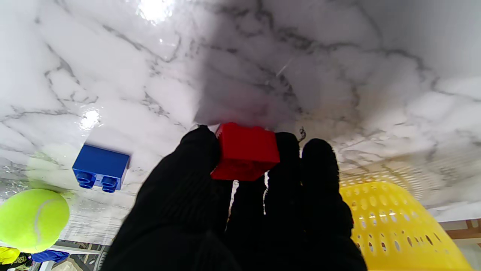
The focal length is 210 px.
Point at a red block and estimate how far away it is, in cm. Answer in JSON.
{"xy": [245, 151], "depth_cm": 10.8}
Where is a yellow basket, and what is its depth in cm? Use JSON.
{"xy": [394, 226], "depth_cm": 13.6}
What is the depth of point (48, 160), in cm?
17.6
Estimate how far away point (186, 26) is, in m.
0.07
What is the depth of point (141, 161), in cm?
16.7
